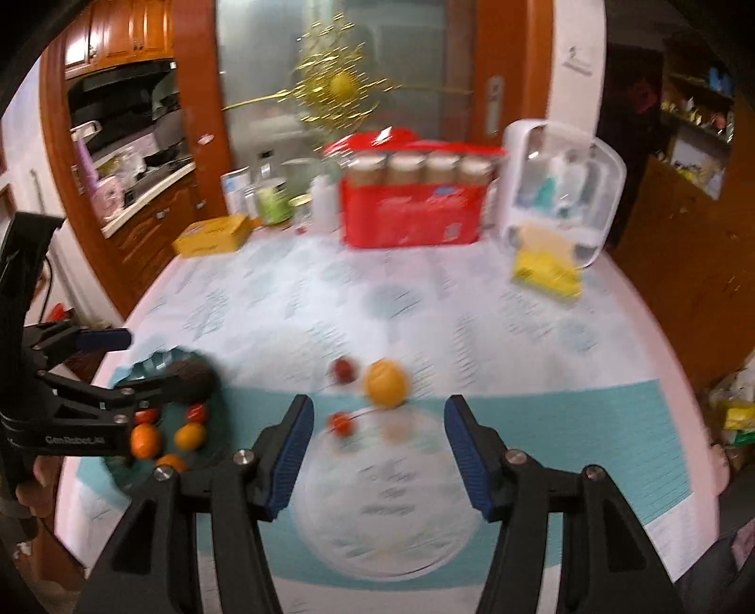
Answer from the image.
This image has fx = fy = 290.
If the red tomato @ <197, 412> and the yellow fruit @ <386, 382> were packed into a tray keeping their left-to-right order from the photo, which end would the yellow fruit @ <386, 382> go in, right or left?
right
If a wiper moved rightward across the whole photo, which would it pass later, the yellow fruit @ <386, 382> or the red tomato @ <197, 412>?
the yellow fruit
